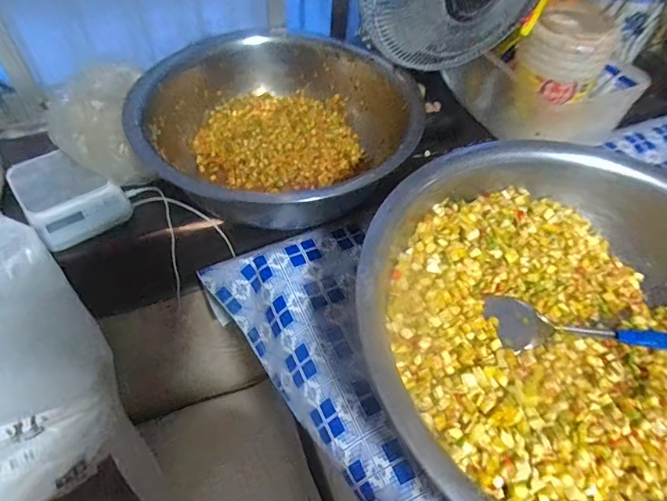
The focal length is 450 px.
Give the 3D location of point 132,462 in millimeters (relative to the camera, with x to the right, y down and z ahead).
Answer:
(-383, 403, 853)

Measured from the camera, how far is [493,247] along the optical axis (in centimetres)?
67.4

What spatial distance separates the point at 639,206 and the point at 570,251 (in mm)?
123

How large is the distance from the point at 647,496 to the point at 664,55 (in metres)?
1.031

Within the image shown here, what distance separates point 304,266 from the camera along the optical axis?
704 millimetres

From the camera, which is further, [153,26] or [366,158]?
[153,26]

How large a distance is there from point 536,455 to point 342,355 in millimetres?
263

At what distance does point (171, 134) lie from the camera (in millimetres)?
769

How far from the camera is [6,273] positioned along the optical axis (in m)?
0.575

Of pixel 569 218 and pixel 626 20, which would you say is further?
pixel 626 20

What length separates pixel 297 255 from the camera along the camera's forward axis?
2.352ft

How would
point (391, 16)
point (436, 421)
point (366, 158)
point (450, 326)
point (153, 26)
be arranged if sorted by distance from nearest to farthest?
point (436, 421), point (450, 326), point (391, 16), point (366, 158), point (153, 26)

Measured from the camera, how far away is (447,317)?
0.620 m

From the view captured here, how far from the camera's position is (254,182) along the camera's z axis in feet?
2.590

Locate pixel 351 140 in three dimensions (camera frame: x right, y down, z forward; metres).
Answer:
(0.035, -0.210, 0.856)

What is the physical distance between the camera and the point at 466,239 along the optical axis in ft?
2.228

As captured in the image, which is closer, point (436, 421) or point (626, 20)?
point (436, 421)

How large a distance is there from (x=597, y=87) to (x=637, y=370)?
559 millimetres

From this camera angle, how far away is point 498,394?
1.873 ft

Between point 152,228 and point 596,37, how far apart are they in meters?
0.794

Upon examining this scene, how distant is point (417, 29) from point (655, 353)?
593mm

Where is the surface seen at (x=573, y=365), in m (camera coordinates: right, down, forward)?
(0.327, 0.156, 0.610)

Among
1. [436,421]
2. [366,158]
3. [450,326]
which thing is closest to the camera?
[436,421]
